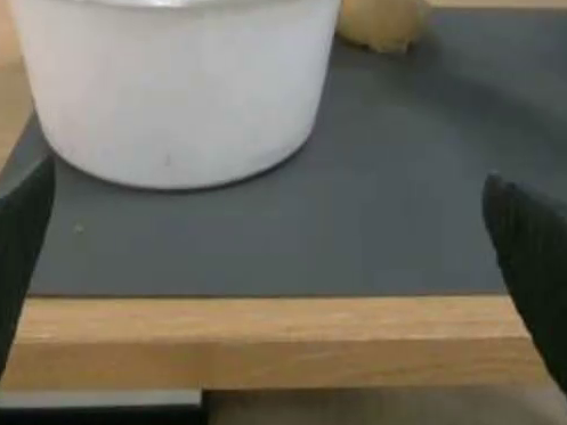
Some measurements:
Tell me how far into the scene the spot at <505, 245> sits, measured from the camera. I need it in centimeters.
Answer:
12.7 cm
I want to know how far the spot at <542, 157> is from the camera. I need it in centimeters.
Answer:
37.6 cm
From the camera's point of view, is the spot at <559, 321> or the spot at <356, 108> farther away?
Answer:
the spot at <356, 108>
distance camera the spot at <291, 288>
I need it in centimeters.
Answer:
27.6 cm
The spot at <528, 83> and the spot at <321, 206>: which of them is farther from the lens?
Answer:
the spot at <528, 83>
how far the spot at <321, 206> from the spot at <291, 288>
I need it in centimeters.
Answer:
5.9 cm
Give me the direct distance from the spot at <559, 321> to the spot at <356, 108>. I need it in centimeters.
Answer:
31.8 cm
